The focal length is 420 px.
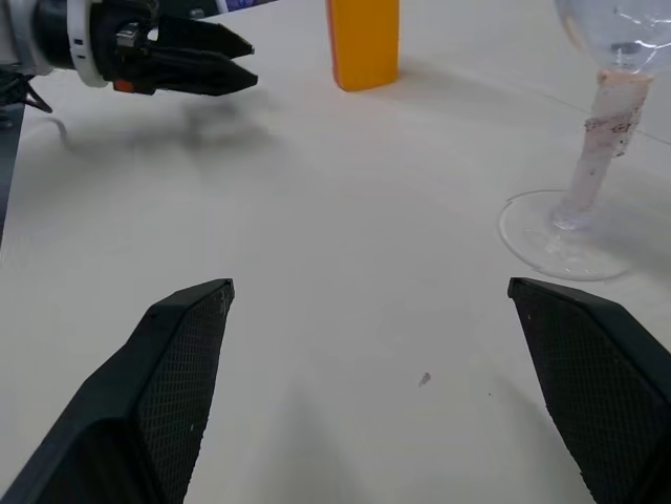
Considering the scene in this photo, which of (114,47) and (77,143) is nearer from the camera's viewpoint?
(114,47)

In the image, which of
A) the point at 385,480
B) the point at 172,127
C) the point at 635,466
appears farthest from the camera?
the point at 172,127

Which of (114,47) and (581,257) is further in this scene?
(114,47)

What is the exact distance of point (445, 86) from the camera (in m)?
0.351

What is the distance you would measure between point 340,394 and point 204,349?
3.45 inches

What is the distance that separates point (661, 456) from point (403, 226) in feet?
0.578

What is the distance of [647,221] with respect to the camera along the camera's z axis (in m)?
0.206

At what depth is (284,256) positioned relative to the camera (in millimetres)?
220

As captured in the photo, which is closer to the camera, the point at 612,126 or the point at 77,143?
the point at 612,126

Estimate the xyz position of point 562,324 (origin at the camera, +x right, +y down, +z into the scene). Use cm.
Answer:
(4.6, 1.4, 8.0)

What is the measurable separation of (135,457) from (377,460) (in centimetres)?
9.9

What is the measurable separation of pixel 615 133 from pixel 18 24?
35.3cm

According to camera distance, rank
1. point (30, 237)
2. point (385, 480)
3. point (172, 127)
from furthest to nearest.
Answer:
point (172, 127) → point (30, 237) → point (385, 480)

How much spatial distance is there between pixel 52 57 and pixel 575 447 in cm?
36.1

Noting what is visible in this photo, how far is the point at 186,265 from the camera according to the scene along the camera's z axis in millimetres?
227

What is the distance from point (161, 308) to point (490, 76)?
0.365m

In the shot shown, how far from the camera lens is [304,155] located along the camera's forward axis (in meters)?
0.295

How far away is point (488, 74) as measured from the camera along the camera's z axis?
1.177ft

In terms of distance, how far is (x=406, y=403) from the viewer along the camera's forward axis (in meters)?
0.152

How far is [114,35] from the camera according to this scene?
0.272 metres

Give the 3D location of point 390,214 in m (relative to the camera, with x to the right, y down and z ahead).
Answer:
(0.036, -0.021, 0.235)

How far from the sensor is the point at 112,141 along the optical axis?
13.74 inches

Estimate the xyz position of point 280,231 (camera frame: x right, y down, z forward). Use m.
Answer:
(-0.027, -0.012, 0.235)
